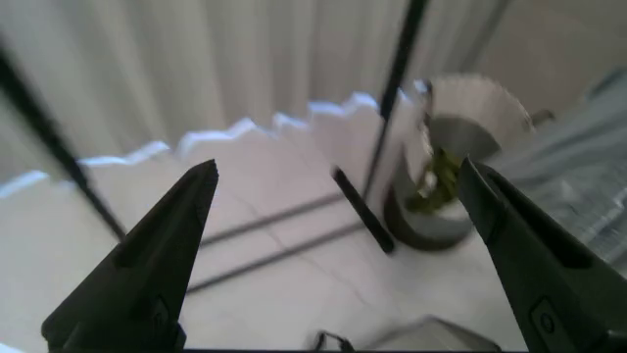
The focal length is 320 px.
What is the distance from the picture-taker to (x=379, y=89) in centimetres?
157.4

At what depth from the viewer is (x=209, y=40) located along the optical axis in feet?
3.548

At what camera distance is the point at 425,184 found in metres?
0.709

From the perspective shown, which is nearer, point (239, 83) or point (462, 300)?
point (462, 300)

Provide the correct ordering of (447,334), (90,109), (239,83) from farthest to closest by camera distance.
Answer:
(239,83) → (90,109) → (447,334)

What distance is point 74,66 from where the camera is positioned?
0.970 metres

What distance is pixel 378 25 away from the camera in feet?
4.403

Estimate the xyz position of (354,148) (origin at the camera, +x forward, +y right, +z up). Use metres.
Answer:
(1.418, 0.188, 0.134)

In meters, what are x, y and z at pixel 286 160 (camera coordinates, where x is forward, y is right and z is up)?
(1.341, -0.106, 0.077)

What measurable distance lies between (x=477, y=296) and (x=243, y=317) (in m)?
0.724

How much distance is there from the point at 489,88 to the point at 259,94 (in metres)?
0.841

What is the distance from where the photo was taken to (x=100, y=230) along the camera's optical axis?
3.474ft

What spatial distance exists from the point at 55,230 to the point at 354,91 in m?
1.327

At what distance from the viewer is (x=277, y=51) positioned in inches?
47.56

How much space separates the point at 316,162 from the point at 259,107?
34.0cm

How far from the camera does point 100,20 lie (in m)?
0.924

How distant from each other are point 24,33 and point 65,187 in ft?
1.747

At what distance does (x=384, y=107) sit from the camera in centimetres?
82.9

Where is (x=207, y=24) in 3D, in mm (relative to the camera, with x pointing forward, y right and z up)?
(1039, -345, 510)

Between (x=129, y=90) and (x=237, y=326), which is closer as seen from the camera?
(x=237, y=326)

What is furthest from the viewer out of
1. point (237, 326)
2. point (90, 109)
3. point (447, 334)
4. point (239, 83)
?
point (239, 83)

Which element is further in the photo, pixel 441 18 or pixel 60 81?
pixel 441 18

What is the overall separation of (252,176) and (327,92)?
553 millimetres
